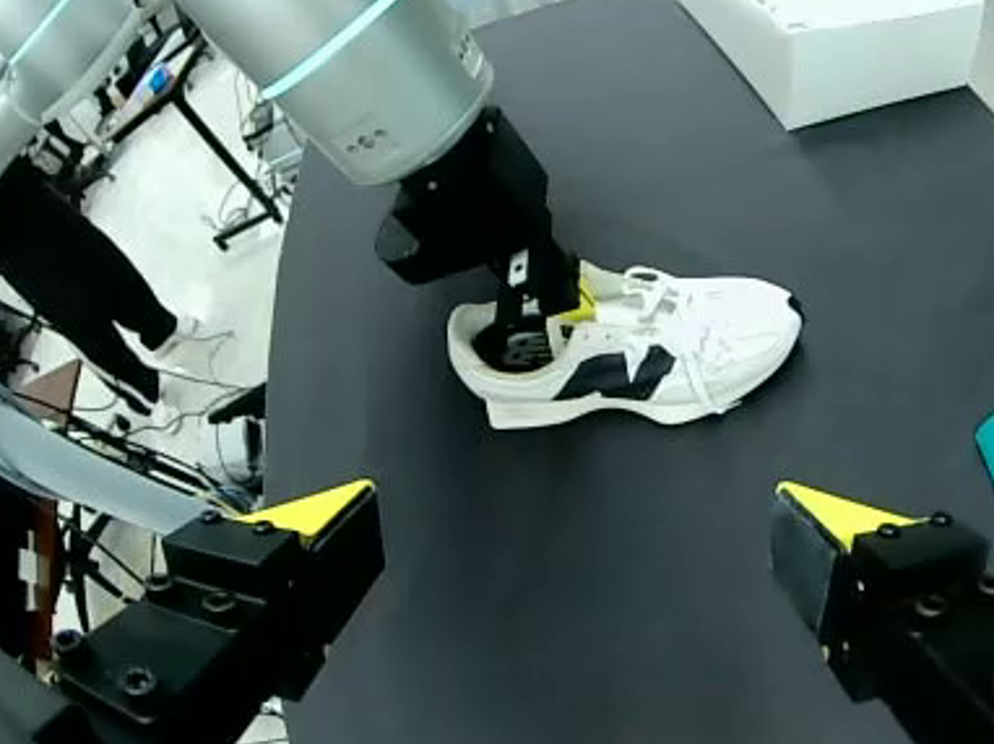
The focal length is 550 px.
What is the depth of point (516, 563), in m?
0.41
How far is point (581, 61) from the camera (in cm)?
75.7
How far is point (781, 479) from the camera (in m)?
0.40
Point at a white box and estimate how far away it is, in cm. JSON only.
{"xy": [841, 24], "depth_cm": 47.5}
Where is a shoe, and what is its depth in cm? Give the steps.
Position in the image: (675, 349)
Opposite edges: (622, 275), (627, 410)
Size in pixels = sqrt((627 - 622)^2 + (410 - 275)^2) = 135 px
Actual size: about 10.9 cm
Depth = focal length * actual size / size in pixels = 550 * 10.9 / 135 = 44.4 cm
